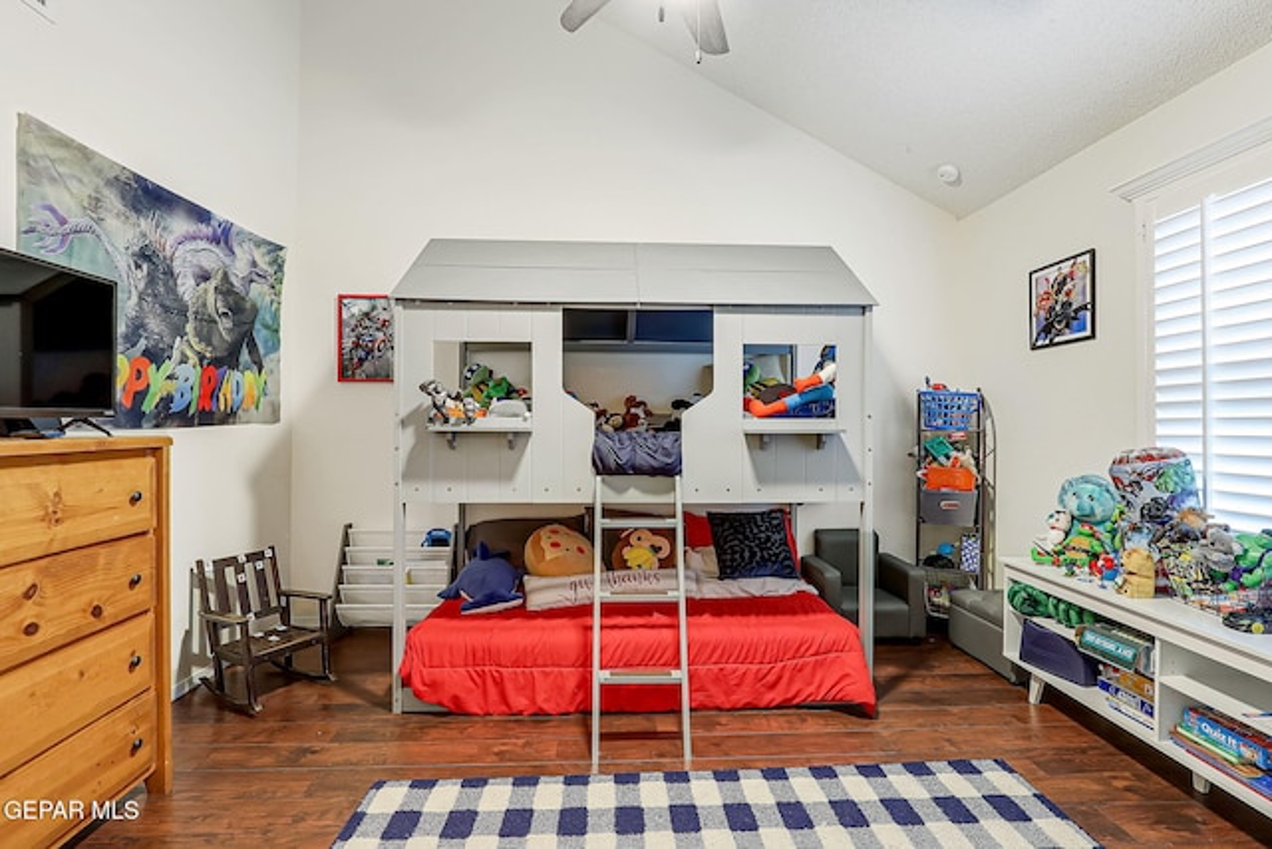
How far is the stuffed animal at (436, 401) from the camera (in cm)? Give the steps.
Edges: (429, 379), (446, 423)
Real span ~ 21.3 cm
Apparent span = sqrt((446 - 429)**2 + (423 - 379)**2) = 47 px
Focal length ~ 640 px
Depth = focal length * real span / apparent span = 640 * 21.3 / 47 = 290.0 cm
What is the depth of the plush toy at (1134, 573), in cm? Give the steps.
Edges: (1137, 547), (1137, 598)
Real span ~ 20.2 cm
Apparent span = 598 - 547 = 51 px
Depth = focal length * real span / apparent span = 640 * 20.2 / 51 = 253.5 cm
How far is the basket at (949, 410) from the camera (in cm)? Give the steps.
Edges: (917, 408), (981, 410)
Real span ~ 39.0 cm
Apparent span = sqrt((981 - 917)**2 + (410 - 408)**2) = 64 px
Depth = focal length * real span / apparent span = 640 * 39.0 / 64 = 390.0 cm
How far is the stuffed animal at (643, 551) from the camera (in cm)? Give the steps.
Edges: (612, 550), (675, 550)
Real span ~ 35.8 cm
Apparent span = 675 - 612 = 63 px
Depth = focal length * real span / apparent span = 640 * 35.8 / 63 = 363.7 cm
